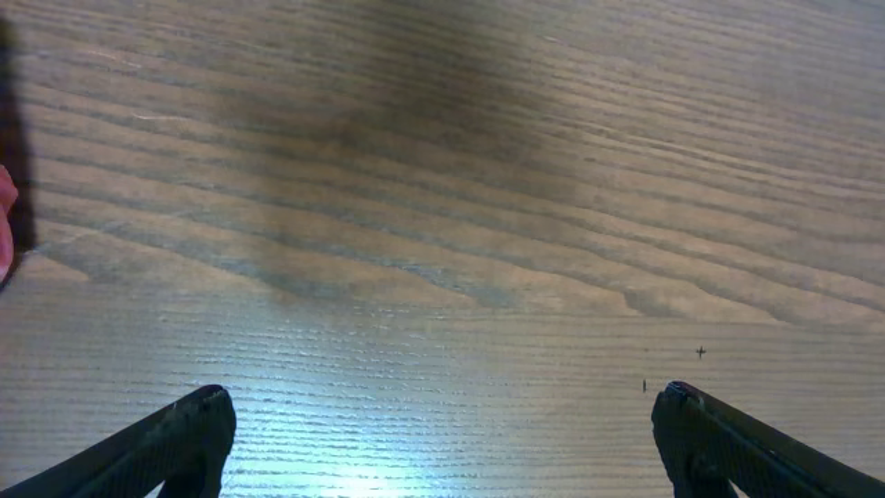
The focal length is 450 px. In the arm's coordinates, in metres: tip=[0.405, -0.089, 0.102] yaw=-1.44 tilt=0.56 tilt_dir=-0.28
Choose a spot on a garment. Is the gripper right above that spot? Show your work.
Garment: at (7, 188)
Spot straight below the gripper: (383, 337)
Gap right in the picture ≈ -0.140 m
Gap up in the picture ≈ 0.059 m
Picture right, in the arm's axes = (cos(yaw), sin(yaw)) = (cos(-1.44), sin(-1.44)) = (0.130, -0.991)
Picture up, in the arm's axes = (-sin(yaw), cos(yaw)) = (0.991, 0.130)
Move = gap right * picture right + gap up * picture up = -0.140 * (0.130, -0.991) + 0.059 * (0.991, 0.130) = (0.040, 0.146) m
New position = tip + move = (0.405, -0.089) + (0.040, 0.146) = (0.445, 0.057) m
Distance to move = sqrt(0.040^2 + 0.146^2) = 0.151 m
Lined up (within 0.02 m)? 0.151 >= 0.02, so no
